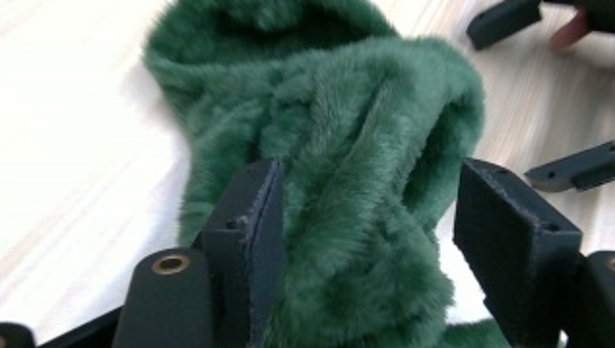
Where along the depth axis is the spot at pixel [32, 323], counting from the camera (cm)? 16.0
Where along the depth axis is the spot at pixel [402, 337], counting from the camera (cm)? 12.0
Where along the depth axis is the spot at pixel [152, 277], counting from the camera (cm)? 6.6
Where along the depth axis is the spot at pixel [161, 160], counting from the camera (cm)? 19.4
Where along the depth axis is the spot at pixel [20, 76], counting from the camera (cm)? 20.5
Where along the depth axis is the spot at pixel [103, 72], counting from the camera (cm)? 21.1
